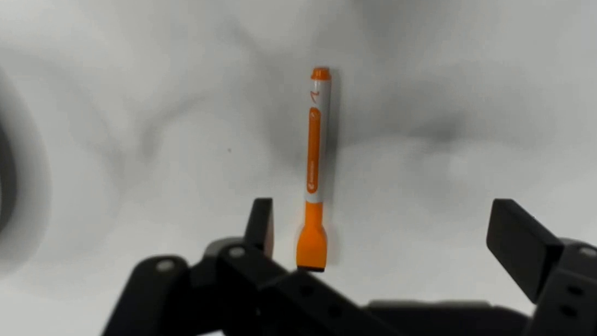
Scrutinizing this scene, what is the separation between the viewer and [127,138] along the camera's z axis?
9.66 inches

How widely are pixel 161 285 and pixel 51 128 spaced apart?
19.7cm

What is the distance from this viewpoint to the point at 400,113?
0.220m

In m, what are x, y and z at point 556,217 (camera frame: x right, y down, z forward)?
(0.151, 0.029, 0.232)

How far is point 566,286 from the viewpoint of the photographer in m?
0.092

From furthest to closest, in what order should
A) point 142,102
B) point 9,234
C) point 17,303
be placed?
point 17,303, point 9,234, point 142,102

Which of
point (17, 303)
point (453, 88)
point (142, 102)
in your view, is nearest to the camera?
point (453, 88)

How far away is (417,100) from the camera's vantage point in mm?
216

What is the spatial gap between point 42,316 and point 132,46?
0.222 m

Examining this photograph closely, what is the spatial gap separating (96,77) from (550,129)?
0.838 ft

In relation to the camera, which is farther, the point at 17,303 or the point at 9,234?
the point at 17,303

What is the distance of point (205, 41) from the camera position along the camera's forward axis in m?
0.219

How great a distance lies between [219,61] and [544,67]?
0.561 feet

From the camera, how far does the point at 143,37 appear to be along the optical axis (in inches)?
8.77

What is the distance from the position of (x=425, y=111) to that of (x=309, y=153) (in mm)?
68

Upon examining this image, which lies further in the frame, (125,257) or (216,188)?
(125,257)

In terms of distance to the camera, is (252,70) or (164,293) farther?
(252,70)

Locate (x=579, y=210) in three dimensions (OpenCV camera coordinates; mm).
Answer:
(162, 25, 229)

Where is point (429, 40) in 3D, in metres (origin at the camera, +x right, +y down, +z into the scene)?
(0.067, -0.066, 0.206)

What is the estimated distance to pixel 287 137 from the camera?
9.15 inches

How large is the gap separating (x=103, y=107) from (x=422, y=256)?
21.4 centimetres

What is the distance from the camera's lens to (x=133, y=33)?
223mm

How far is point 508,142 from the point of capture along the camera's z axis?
21.9 cm
